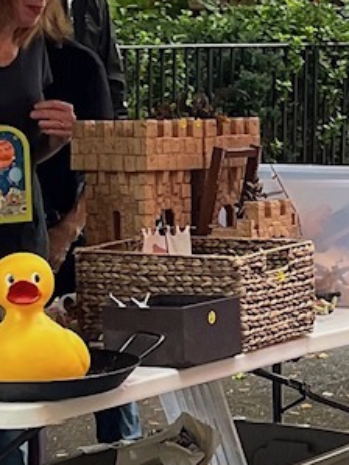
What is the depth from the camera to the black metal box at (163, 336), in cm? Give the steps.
Opposite edges: (101, 331), (242, 331)
Real size parallel to the image plane ≈ 31.9 cm
Size in the image = 242 - 101 = 141 px
Focal length ≈ 1680 px
Distance from the camera = focal length × real size / size in the image = 1680 × 31.9 / 141 = 380.1 cm
